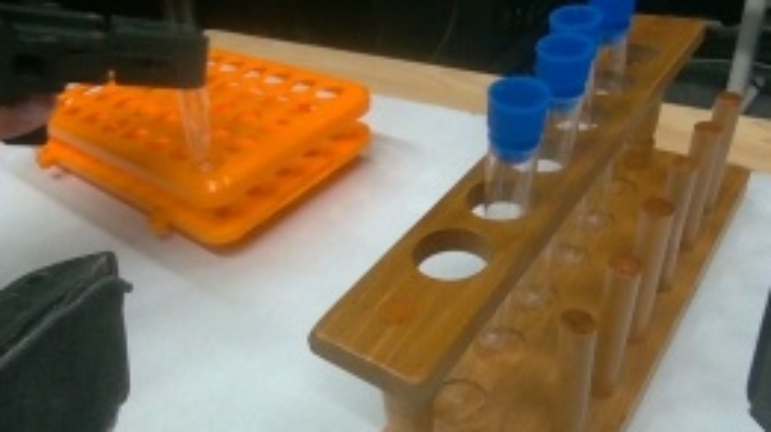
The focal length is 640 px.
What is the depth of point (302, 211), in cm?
36.3
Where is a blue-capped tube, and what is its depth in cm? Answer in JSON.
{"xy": [518, 93], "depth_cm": 17.4}
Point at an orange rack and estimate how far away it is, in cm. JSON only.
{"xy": [290, 134], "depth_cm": 33.4}
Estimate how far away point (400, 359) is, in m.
0.154
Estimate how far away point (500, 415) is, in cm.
22.1
